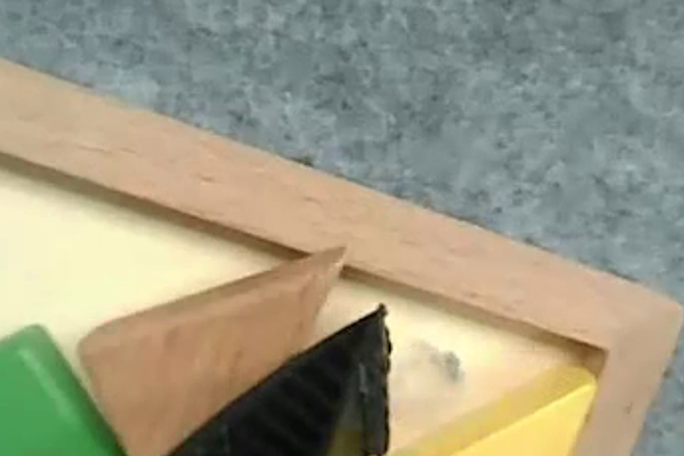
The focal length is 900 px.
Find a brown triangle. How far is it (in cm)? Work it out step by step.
Pixel: (190, 349)
Endpoints: (103, 413), (305, 257)
Apparent span = sqrt((305 - 103)^2 + (413 - 257)^2) = 255 px
Actual span: about 3.1 cm
Distance = focal length * actual span / apparent span = 900 * 3.1 / 255 = 10.9 cm
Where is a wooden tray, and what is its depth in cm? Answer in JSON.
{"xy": [399, 251], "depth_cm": 11.7}
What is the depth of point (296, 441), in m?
0.102
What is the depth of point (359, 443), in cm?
11.5
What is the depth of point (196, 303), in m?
0.113
